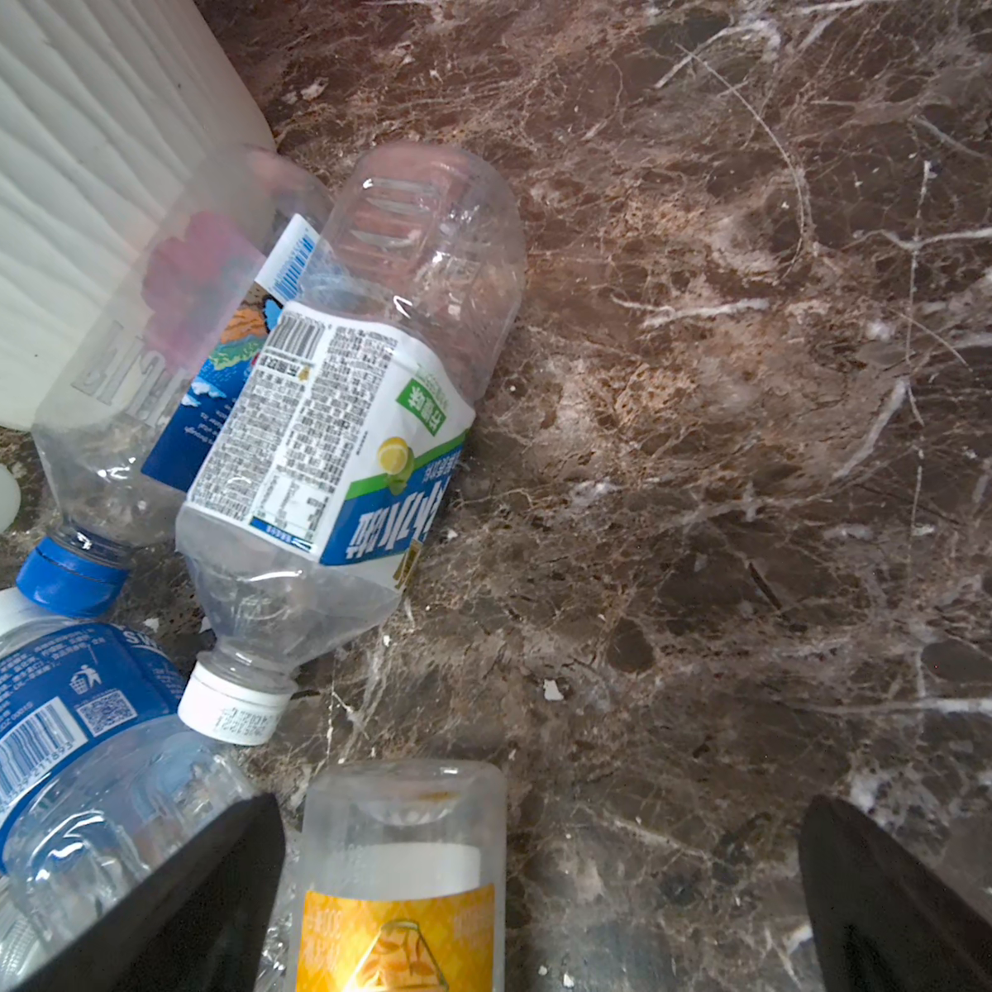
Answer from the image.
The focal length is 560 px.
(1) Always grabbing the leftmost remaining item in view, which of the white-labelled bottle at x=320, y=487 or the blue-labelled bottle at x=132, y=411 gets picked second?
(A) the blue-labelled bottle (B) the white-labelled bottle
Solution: (B) the white-labelled bottle
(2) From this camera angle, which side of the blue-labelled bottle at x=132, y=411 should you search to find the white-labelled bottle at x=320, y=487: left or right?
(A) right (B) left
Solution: (A) right
